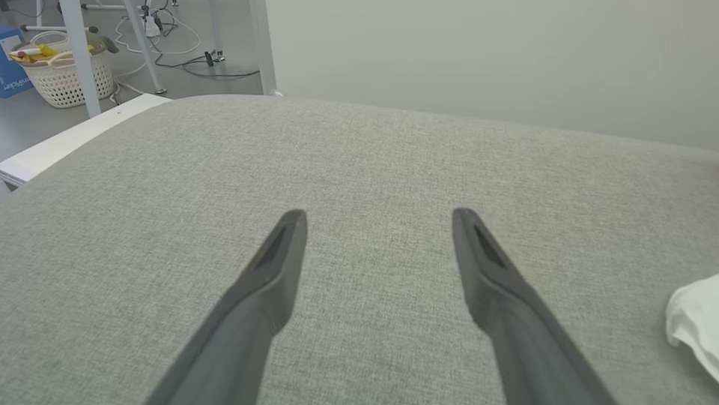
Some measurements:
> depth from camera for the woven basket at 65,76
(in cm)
106.7 centimetres
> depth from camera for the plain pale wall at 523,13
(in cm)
47.7 centimetres
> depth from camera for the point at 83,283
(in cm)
19.4 centimetres
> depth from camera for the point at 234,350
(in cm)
6.6 centimetres
